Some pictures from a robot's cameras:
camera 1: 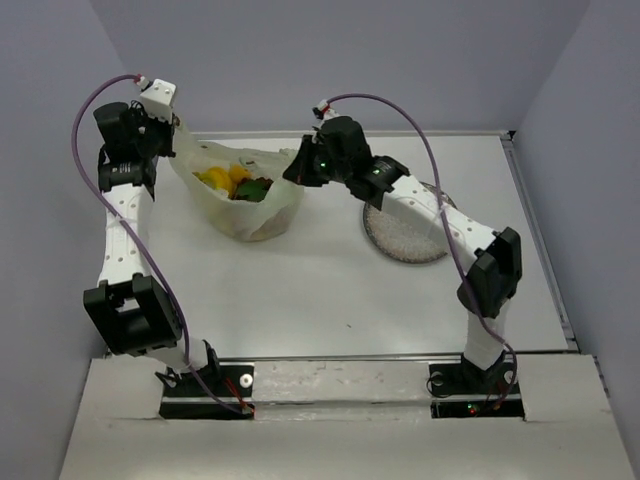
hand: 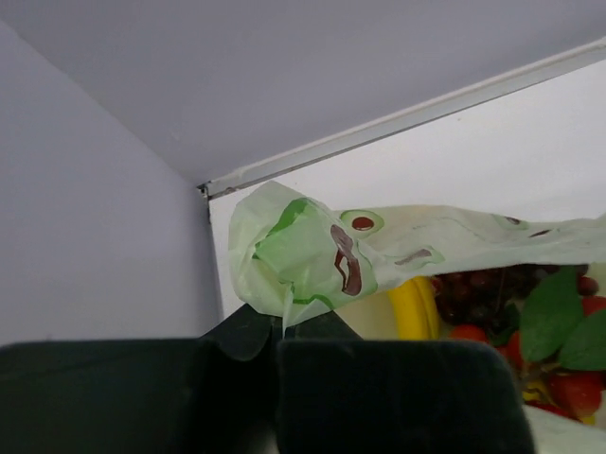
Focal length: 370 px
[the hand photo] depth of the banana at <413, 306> Around 35.0 cm.
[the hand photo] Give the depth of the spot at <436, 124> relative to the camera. That's 50.6 cm.
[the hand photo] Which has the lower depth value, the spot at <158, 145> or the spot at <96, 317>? That would be the spot at <96, 317>.
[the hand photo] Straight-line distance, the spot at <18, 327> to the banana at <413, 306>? I get 31.8 cm.
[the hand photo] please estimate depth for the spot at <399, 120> That's 52.8 cm.
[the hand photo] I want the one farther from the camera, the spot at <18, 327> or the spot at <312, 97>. The spot at <312, 97>, by depth.
